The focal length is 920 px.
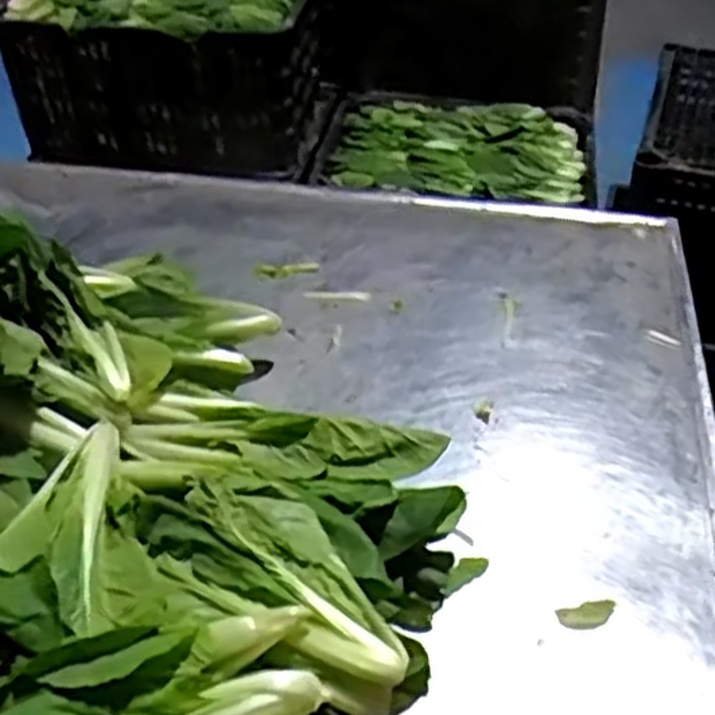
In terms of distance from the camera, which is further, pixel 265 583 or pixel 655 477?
pixel 655 477

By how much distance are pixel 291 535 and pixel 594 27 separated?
1.20 meters

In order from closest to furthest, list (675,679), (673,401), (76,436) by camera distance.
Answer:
(675,679), (76,436), (673,401)

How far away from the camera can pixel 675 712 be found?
455mm

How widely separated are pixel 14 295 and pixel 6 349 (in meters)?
0.08

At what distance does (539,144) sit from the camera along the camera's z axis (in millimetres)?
1448

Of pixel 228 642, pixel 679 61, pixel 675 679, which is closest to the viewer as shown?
pixel 228 642

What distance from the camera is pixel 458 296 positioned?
69.0 centimetres

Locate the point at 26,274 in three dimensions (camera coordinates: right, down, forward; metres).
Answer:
(-0.204, -0.052, 0.579)

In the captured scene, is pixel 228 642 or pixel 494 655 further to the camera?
pixel 494 655

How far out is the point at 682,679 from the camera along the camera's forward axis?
468mm

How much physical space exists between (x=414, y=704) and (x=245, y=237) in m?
0.41

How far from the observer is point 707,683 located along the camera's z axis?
46.5 cm

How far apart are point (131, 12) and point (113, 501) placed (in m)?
1.08

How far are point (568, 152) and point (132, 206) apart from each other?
85.5cm

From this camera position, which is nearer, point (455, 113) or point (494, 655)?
point (494, 655)

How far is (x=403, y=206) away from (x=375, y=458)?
320mm

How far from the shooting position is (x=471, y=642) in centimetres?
48.1

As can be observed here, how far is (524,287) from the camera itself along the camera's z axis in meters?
0.69

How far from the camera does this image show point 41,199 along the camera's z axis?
31.64 inches

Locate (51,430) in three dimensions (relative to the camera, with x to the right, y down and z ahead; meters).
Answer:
(-0.170, 0.040, 0.525)

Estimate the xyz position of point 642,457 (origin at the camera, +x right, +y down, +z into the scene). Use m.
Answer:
(0.179, 0.062, 0.570)

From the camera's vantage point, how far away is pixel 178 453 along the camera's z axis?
535 mm
